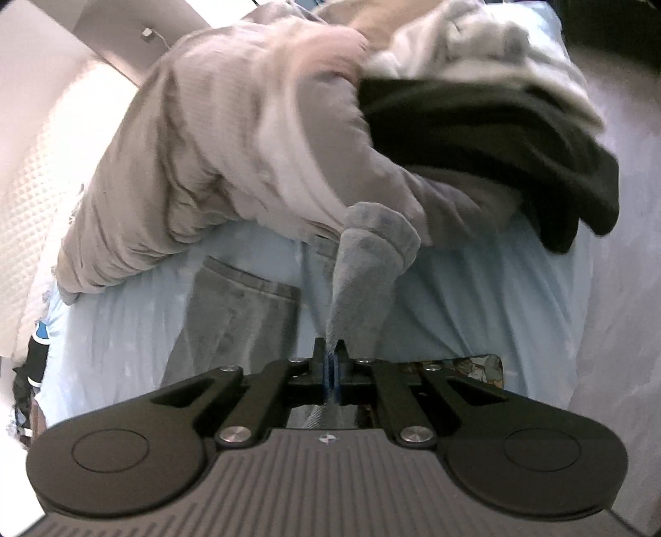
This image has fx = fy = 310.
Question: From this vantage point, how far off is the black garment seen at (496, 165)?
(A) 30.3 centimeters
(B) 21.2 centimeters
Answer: (B)

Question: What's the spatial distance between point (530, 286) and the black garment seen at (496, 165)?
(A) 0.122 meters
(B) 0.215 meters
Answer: (A)

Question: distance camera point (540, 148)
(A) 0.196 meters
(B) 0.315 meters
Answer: (A)

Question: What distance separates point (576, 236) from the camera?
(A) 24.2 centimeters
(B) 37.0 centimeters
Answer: (A)

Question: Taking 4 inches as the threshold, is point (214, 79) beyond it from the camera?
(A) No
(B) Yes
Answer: (B)

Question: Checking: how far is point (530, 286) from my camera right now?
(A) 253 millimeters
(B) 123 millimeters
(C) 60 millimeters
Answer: (A)

